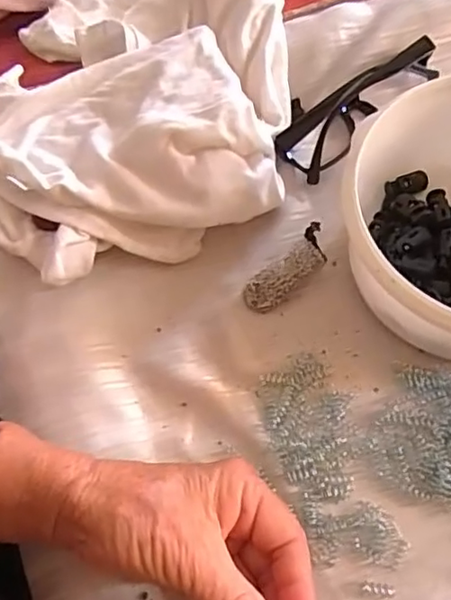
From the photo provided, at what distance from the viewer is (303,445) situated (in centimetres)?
32.0

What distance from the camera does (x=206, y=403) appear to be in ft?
1.113

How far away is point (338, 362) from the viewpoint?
0.344m

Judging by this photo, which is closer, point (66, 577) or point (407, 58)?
point (66, 577)

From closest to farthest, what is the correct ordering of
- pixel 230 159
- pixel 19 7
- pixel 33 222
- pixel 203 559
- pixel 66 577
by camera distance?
1. pixel 203 559
2. pixel 66 577
3. pixel 230 159
4. pixel 33 222
5. pixel 19 7

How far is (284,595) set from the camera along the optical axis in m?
0.253

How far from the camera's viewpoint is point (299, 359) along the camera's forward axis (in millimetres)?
344

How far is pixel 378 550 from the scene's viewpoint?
0.974 feet

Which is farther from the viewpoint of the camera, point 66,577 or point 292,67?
point 292,67

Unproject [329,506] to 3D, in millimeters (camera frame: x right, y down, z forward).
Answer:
(57, 112, 307)

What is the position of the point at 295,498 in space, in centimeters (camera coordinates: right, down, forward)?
(3.8, 10.9, 31.0)

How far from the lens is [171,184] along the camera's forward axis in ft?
1.174

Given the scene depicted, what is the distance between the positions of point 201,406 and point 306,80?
0.245 metres

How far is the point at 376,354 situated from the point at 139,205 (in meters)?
0.169

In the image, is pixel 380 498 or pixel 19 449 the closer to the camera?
pixel 19 449

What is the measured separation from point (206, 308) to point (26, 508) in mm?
156

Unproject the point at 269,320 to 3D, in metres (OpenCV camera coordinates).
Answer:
(0.027, 0.013, 0.359)

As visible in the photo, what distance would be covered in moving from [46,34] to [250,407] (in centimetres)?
33.4

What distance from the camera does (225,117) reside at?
1.150ft

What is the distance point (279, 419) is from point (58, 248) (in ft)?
0.547

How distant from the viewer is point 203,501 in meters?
0.261

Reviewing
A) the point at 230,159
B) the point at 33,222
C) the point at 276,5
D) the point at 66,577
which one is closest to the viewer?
the point at 66,577

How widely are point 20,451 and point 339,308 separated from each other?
0.199m
